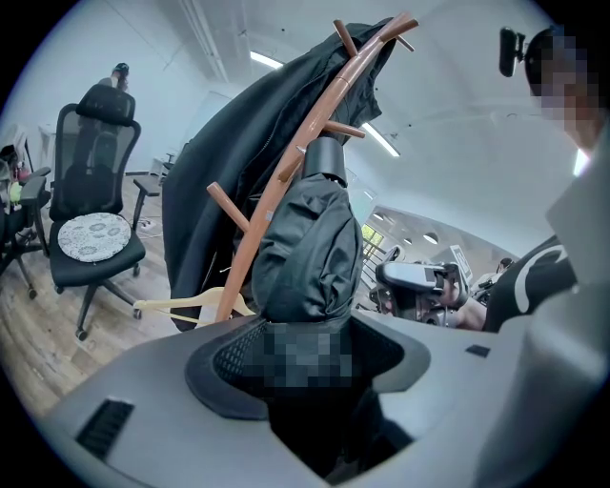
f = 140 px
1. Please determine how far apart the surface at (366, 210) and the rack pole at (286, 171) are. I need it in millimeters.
4614 millimeters
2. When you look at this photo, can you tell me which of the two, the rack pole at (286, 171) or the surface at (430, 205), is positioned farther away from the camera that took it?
the surface at (430, 205)
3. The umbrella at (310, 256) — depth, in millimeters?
77 millimeters
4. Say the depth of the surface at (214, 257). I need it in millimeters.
278 millimeters
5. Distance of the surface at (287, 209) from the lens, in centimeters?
9.0 centimeters
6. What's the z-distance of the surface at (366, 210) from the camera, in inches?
168.8 inches
